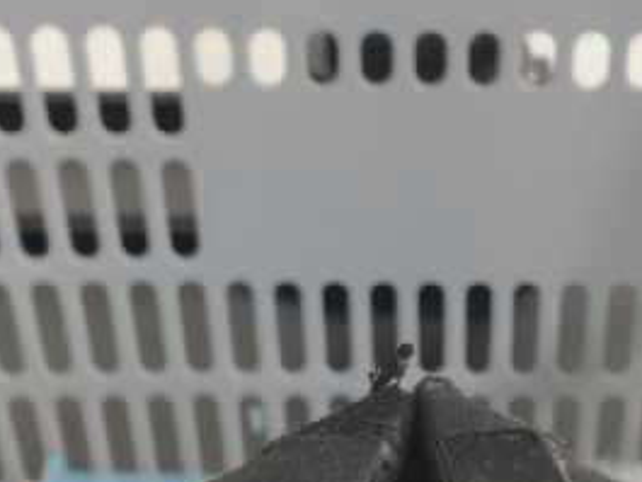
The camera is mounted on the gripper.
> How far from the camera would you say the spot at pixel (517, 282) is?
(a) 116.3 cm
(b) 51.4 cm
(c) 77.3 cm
b
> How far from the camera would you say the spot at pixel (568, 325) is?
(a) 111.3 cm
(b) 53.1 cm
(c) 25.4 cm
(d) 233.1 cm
b
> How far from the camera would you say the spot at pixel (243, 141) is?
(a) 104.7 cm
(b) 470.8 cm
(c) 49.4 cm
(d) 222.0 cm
c
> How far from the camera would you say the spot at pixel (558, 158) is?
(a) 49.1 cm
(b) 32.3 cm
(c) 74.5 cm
a
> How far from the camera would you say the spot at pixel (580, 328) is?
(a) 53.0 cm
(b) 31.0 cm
a
